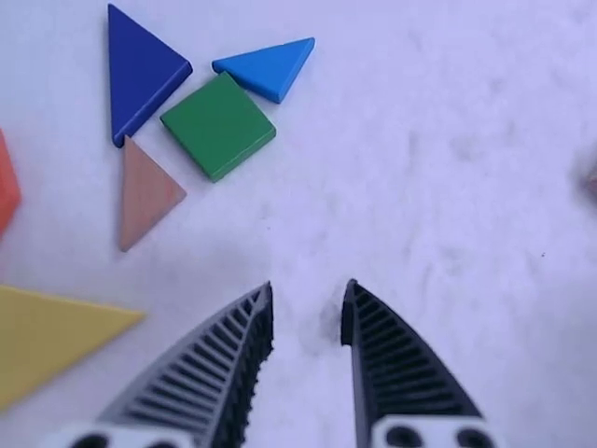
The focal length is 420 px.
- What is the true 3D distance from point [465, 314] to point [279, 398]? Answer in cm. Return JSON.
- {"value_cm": 8.4}
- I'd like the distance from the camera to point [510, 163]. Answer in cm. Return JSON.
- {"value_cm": 19.0}
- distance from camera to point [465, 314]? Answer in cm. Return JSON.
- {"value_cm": 17.6}
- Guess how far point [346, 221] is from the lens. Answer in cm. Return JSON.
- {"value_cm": 18.3}
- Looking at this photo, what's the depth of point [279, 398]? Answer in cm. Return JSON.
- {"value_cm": 16.8}
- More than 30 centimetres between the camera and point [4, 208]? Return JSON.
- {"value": false}
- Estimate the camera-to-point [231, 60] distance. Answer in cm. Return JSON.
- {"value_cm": 19.1}
